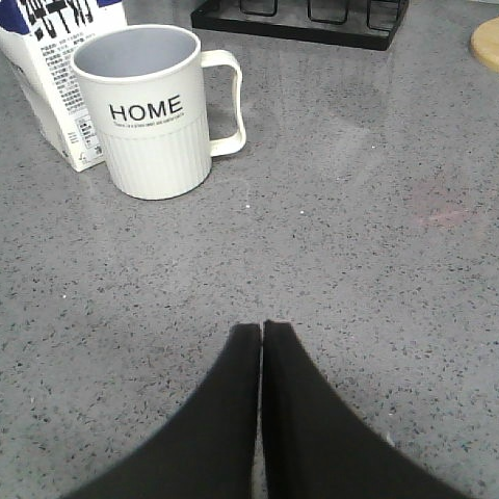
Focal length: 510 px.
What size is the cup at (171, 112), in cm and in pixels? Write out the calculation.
Physical span ≈ 12.3 cm
Edge pixels: (140, 25), (198, 185)
Apparent span = √((198 - 140)² + (185 - 25)²) = 170 px
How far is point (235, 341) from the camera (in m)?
0.100
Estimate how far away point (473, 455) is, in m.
0.240
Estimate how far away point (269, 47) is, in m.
0.543
